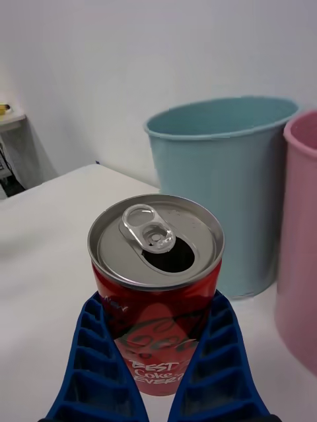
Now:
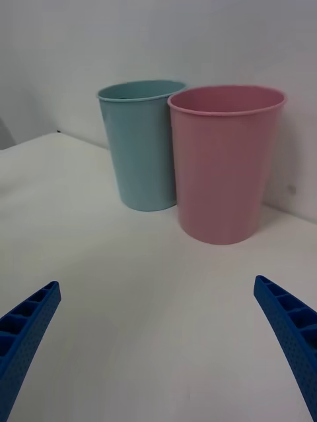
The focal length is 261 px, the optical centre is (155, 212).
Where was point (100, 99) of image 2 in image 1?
[151, 134]
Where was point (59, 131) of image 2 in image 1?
[98, 162]
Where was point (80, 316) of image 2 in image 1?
out of view
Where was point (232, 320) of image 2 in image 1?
out of view
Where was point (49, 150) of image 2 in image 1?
[85, 188]
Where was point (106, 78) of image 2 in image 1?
[155, 100]
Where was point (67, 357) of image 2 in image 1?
out of view
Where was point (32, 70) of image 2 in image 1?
[69, 96]
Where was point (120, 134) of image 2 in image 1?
[186, 192]
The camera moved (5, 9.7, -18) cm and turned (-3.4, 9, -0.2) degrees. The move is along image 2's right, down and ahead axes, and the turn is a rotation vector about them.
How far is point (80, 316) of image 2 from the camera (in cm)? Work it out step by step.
Match in image 1: out of view, so can't triangulate
Estimated depth ≈ 35.4 cm
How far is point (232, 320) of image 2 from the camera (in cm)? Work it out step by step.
Match in image 1: out of view, so can't triangulate
Estimated depth ≈ 33.2 cm
